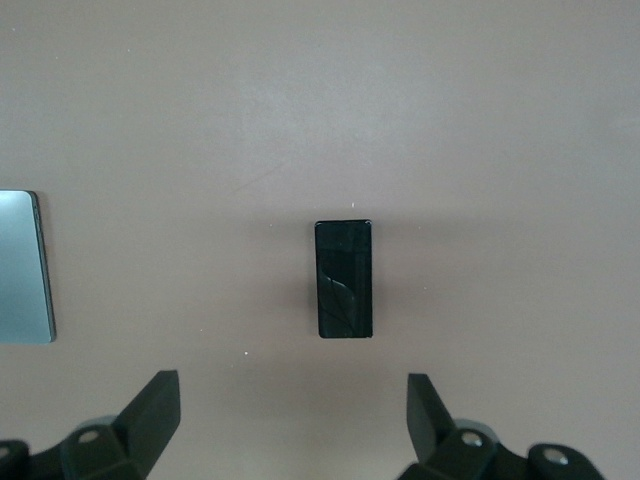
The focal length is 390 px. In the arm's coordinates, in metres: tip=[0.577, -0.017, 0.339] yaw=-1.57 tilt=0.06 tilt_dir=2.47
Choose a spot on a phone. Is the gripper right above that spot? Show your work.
Phone: at (345, 280)
Going straight down, the gripper lands at: (321, 245)
Offset right in the picture ≈ 0.029 m
Offset up in the picture ≈ -0.047 m
Picture right, in the arm's axes = (cos(yaw), sin(yaw)) = (cos(-1.57), sin(-1.57)) = (0.001, -1.000)
Picture up, in the arm's axes = (-sin(yaw), cos(yaw)) = (1.000, 0.001)
Move = offset right × picture right + offset up × picture up = 0.029 × (0.001, -1.000) + (-0.047) × (1.000, 0.001) = (-0.047, -0.029) m
New position = tip + move = (0.577, -0.017) + (-0.047, -0.029) = (0.530, -0.046) m
Distance to move = √((-0.047)² + (-0.029)²) = 0.055 m
Lined up (within 0.02 m)? 0.055 ≥ 0.02, so no
